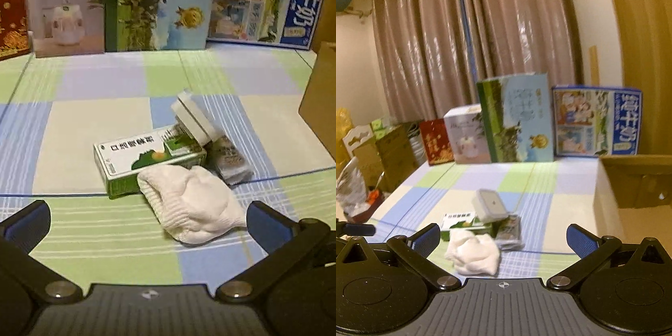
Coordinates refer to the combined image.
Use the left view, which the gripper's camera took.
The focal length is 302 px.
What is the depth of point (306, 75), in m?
0.545
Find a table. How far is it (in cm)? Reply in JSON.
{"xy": [4, 132], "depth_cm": 37.4}
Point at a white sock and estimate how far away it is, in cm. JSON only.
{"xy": [193, 203], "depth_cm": 26.8}
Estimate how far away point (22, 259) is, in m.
0.071
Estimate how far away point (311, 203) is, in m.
0.313
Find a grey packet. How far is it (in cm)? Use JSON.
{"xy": [230, 158], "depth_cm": 33.2}
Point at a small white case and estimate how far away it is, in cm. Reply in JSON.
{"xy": [193, 116], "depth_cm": 30.1}
